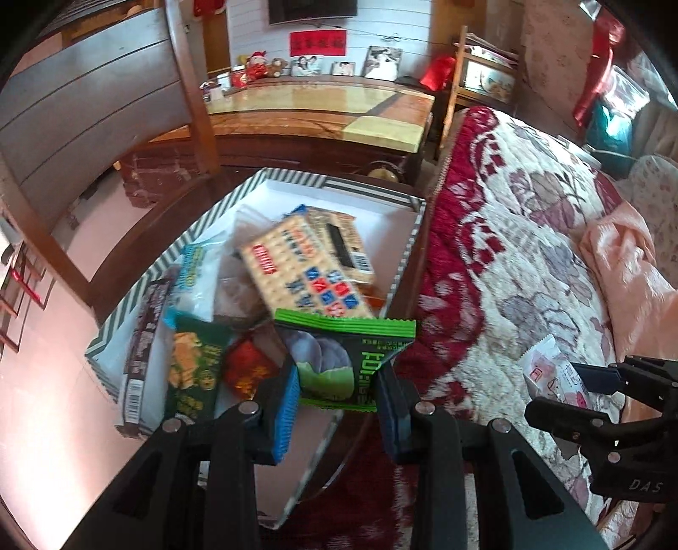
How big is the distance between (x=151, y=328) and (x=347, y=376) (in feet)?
0.535

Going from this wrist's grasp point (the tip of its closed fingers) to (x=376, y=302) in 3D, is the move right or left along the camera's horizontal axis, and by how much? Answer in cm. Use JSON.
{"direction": "right", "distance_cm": 3.2}

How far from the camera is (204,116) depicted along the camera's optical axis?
321mm

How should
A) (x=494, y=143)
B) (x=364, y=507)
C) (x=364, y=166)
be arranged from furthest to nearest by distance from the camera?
(x=364, y=166) → (x=494, y=143) → (x=364, y=507)

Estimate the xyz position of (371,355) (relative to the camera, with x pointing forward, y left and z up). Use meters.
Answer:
(0.106, -0.015, -0.026)

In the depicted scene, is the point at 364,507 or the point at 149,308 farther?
the point at 149,308

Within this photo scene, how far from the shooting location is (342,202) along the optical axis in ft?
1.033

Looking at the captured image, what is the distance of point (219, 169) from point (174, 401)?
409mm

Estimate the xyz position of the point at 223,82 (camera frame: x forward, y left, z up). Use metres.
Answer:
(0.986, 0.622, 1.163)

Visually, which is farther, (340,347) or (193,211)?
(193,211)

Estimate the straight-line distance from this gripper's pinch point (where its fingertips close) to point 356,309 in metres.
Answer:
0.042

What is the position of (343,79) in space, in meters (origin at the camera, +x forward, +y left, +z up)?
(1.309, -0.050, 1.424)

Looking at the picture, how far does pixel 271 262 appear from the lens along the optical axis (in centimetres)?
18.1

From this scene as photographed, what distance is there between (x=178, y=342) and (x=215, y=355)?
3.5 cm

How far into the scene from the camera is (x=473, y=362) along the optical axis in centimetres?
20.4

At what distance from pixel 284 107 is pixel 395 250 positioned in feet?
2.199

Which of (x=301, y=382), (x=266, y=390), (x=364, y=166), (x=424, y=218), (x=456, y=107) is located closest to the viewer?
(x=266, y=390)

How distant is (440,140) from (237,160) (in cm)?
112.5

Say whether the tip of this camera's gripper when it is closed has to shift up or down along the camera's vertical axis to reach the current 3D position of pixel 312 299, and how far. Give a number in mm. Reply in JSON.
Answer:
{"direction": "up", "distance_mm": 30}

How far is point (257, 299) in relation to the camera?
0.197 meters

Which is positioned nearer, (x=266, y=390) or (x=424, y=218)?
(x=266, y=390)

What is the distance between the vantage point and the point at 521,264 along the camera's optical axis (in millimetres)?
274

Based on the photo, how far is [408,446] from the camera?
2.62 inches

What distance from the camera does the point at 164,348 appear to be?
17.5 centimetres

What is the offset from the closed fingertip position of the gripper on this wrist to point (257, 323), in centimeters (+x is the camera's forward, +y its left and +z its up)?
(6.3, 6.0, 1.0)

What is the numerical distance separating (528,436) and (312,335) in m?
0.215

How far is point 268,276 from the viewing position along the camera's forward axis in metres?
0.178
